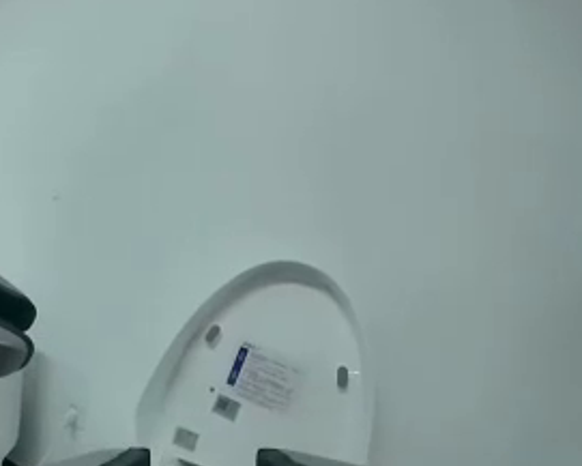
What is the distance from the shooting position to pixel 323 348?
608 millimetres

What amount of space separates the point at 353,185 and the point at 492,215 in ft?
1.017

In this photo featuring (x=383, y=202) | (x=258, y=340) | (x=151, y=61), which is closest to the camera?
(x=258, y=340)

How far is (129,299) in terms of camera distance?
2.357 feet

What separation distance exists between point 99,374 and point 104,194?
1.618 feet

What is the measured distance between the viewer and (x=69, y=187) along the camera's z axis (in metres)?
0.787

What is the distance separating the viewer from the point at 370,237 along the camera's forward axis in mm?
706

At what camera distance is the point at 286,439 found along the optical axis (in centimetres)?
54.7

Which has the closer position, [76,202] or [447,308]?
[447,308]

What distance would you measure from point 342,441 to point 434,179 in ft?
1.851

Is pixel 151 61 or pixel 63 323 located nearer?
pixel 63 323

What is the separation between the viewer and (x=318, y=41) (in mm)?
785

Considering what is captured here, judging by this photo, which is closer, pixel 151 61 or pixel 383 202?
pixel 383 202

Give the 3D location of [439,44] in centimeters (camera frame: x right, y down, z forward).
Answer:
(36.9, -45.8, 76.2)

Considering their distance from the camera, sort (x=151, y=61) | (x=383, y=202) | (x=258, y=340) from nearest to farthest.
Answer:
(x=258, y=340) → (x=383, y=202) → (x=151, y=61)

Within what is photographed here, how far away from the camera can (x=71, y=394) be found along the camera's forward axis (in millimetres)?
691

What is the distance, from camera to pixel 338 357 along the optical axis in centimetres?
59.9

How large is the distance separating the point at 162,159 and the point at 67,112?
1.306 feet

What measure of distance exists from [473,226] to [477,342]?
0.794ft

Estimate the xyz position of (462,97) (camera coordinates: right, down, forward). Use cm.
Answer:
(39.9, -31.4, 73.9)

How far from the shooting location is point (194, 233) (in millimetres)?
733

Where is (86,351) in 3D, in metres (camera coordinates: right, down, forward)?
(-0.537, 0.306, 0.706)

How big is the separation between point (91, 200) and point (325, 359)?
713mm
